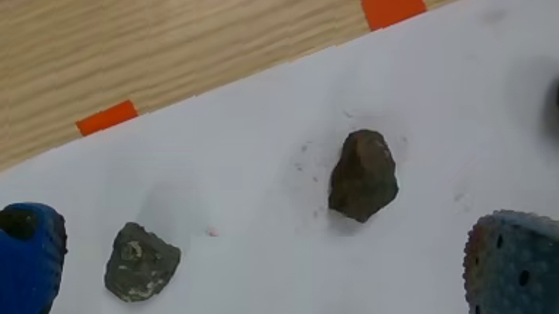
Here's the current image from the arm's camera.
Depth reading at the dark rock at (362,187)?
7.1 inches
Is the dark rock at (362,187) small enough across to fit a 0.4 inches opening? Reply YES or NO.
NO
